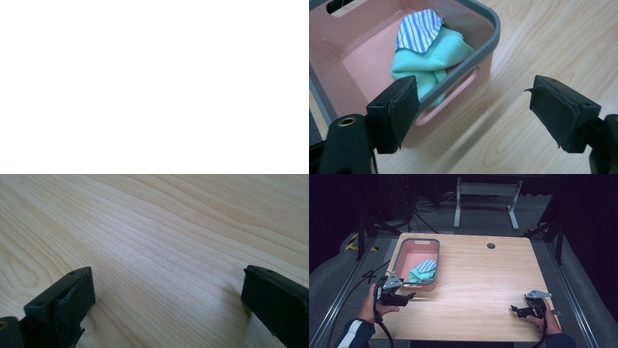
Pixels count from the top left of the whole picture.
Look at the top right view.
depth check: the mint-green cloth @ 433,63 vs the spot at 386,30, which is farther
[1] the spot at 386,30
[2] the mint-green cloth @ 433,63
[1]

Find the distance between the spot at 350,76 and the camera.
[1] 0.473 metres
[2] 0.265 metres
[2]

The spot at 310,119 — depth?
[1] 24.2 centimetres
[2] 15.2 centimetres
[1]

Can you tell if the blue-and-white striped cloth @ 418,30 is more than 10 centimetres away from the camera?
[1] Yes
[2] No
[1]

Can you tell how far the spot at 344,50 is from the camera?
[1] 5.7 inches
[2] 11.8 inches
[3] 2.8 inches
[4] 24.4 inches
[2]

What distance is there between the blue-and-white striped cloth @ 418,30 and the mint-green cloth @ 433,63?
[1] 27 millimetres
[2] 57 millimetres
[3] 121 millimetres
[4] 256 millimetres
[2]

